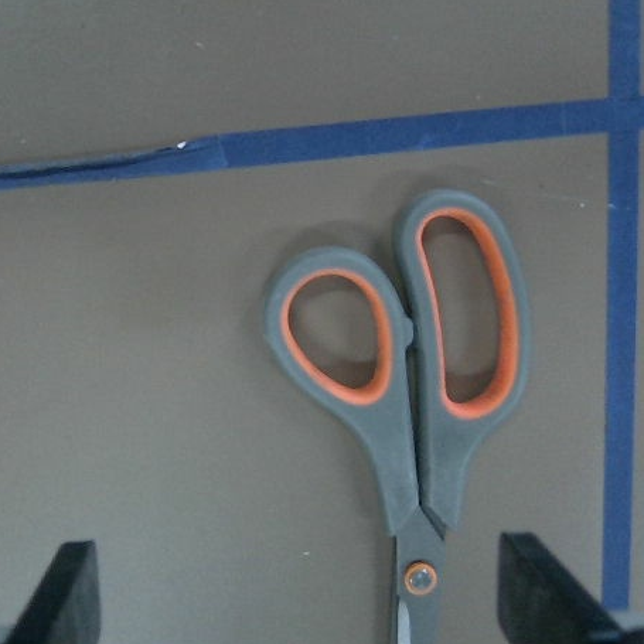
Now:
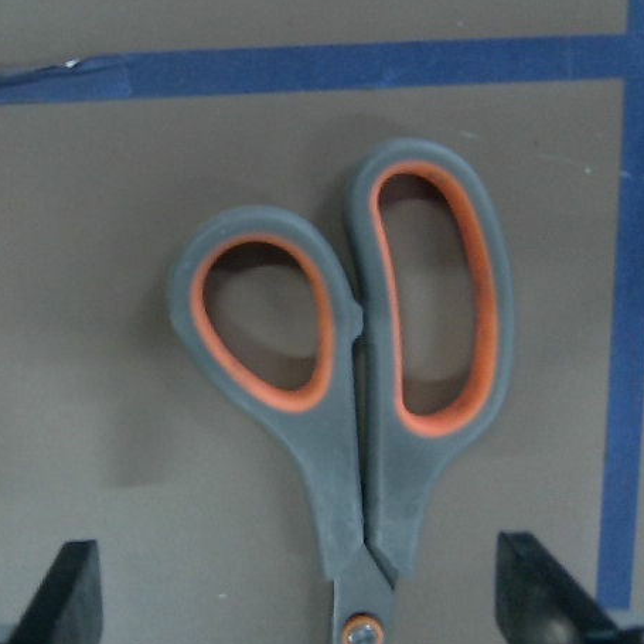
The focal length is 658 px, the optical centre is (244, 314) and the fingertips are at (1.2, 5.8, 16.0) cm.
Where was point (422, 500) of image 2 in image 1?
[464, 468]
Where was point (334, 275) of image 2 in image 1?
[390, 298]
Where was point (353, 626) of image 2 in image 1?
[412, 571]
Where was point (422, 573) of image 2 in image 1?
[465, 526]
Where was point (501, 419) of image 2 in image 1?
[523, 402]
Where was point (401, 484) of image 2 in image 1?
[447, 457]
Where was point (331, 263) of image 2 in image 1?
[388, 290]
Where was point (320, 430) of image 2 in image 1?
[382, 418]
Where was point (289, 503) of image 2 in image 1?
[357, 477]
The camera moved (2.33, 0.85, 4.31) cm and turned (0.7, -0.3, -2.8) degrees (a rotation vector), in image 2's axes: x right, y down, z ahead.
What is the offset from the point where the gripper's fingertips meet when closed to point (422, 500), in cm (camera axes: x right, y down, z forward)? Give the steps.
Same point in image 1: (464, 468)
Lens distortion: small
With the camera's turn undone = (464, 468) rotated by (-0.7, 0.3, 2.8) degrees = (460, 487)
Parallax in x = 460 - 422 = 38 px
Pixels from centre = 460 - 244 = 216 px
Depth = (focal length · move right - pixels from centre · move ahead) / parallax = (658 · 2.33 - 216 · 4.31) / 38 = (1533.14 - 930.96) / 38 = 602.18 / 38 = 15.8 cm
Right of the camera = (x - centre x) · depth / focal length = (422 - 244) · 15.8 / 658 = 4.3 cm
Down from the camera = (y - centre y) · depth / focal length = (500 - 314) · 15.8 / 658 = 4.5 cm
Offset = (right, down, depth) - fingertips = (4.3, 4.5, 15.8) - (1.2, 5.8, 16.0) = (3.1, -1.3, -0.2) cm
Would closing now pinch that exact spot? maybe
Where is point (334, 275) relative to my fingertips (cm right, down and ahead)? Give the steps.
Same point in image 1: (390, 298)
Lens distortion: small
With the camera's turn undone = (390, 298) rotated by (-0.7, 0.3, 2.8) degrees = (394, 313)
Parallax in x = 394 - 334 = 60 px
Pixels from centre = 394 - 244 = 150 px
Depth = (focal length · move right - pixels from centre · move ahead) / parallax = (658 · 2.33 - 150 · 4.31) / 60 = (1533.14 - 646.5) / 60 = 886.64 / 60 = 14.8 cm
Right of the camera = (x - centre x) · depth / focal length = (334 - 244) · 14.8 / 658 = 2.0 cm
Down from the camera = (y - centre y) · depth / focal length = (275 - 314) · 14.8 / 658 = -0.9 cm
Offset = (right, down, depth) - fingertips = (2.0, -0.9, 14.8) - (1.2, 5.8, 16.0) = (0.8, -6.7, -1.2) cm
Would closing now pinch that exact spot? no
